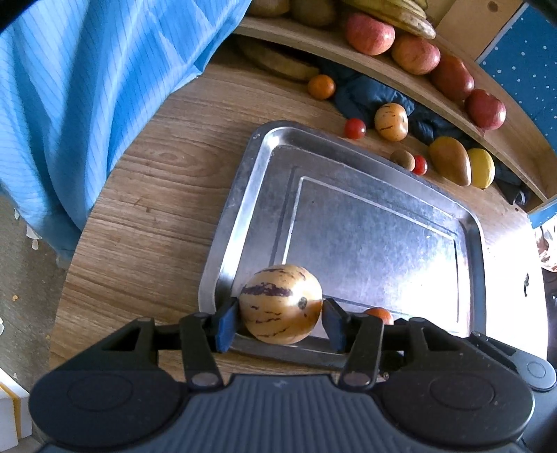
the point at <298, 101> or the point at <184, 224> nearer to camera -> point at <184, 224>
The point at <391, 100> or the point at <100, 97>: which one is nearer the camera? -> point at <100, 97>
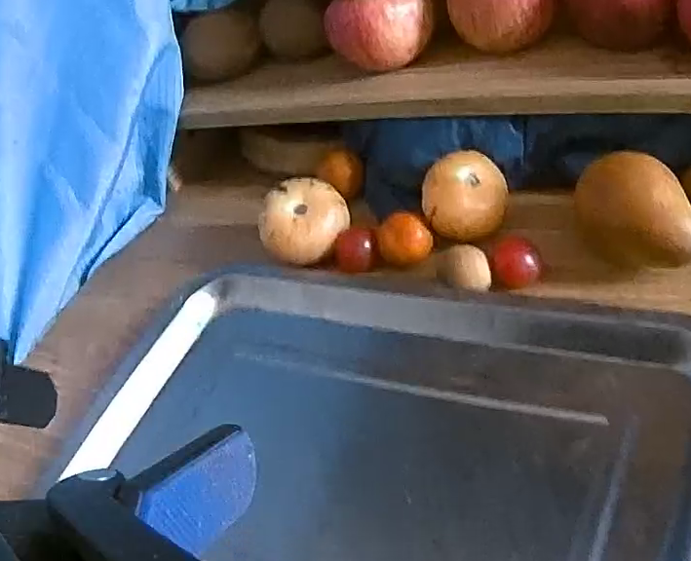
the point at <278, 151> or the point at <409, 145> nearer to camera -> point at <409, 145>
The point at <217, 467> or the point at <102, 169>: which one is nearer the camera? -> point at <217, 467>
